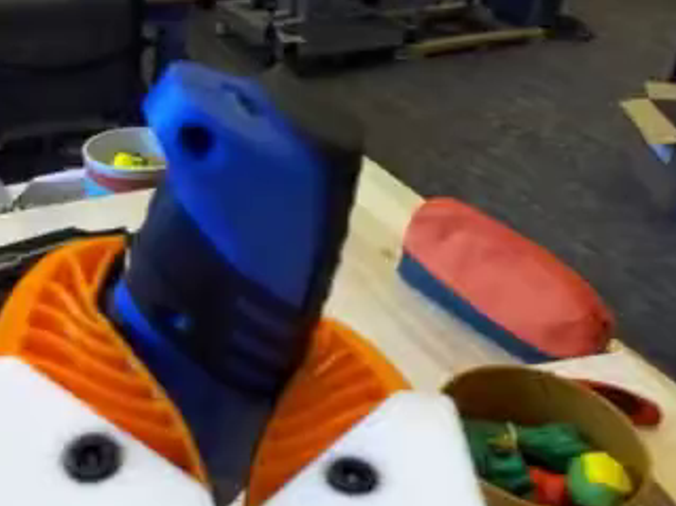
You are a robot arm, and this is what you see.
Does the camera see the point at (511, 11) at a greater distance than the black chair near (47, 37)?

yes

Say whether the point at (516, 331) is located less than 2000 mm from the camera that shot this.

yes

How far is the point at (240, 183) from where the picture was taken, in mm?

about 147 mm

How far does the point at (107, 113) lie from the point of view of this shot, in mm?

about 2045 mm

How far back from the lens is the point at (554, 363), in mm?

about 690 mm

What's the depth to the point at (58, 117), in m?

about 1.955 m

